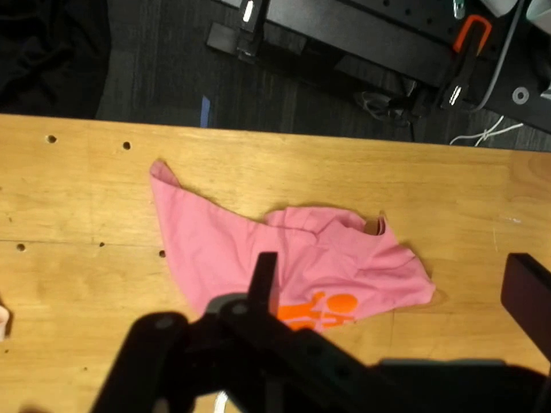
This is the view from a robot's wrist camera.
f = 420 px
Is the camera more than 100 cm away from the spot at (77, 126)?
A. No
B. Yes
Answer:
A.
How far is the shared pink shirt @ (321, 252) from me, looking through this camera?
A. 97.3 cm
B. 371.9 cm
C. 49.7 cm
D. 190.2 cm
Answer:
C.
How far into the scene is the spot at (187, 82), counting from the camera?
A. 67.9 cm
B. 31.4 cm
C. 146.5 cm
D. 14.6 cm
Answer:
C.
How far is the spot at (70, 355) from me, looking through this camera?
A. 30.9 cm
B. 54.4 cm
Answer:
B.
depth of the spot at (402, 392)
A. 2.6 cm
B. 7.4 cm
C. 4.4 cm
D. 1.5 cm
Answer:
B.
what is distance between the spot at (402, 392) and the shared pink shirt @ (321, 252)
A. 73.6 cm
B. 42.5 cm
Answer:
B.
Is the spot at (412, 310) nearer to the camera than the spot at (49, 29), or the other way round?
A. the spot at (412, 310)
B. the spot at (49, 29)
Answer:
A.
